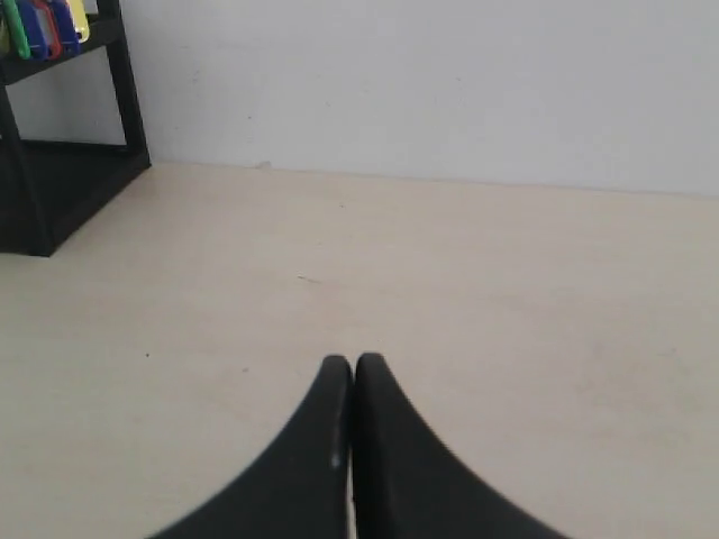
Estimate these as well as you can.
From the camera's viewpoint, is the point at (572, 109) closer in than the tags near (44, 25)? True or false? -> false
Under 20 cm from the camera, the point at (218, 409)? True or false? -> false
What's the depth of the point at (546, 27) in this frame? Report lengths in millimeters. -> about 574 mm
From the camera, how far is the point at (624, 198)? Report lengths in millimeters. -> about 632 mm
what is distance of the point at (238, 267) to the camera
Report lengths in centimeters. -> about 51.1 cm
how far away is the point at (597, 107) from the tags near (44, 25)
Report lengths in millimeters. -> about 537 mm
